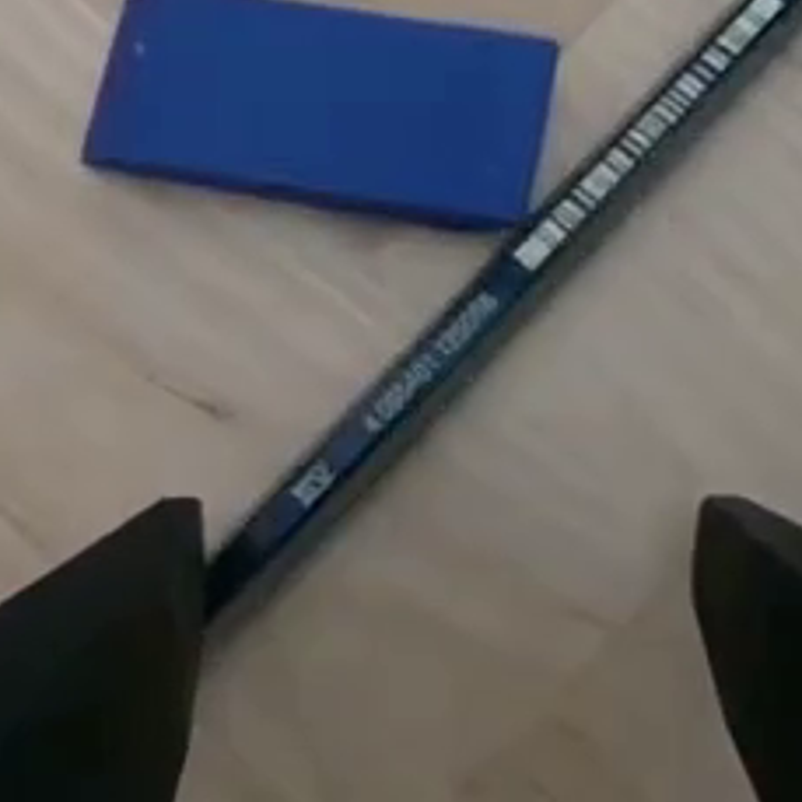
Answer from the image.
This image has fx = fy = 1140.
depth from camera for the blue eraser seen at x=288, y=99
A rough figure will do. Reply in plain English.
Seen from the camera, the blue eraser seen at x=288, y=99 lies at a depth of 12 centimeters.

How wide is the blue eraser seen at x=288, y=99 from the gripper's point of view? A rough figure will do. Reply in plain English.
The blue eraser seen at x=288, y=99 has a width of 2 centimeters.

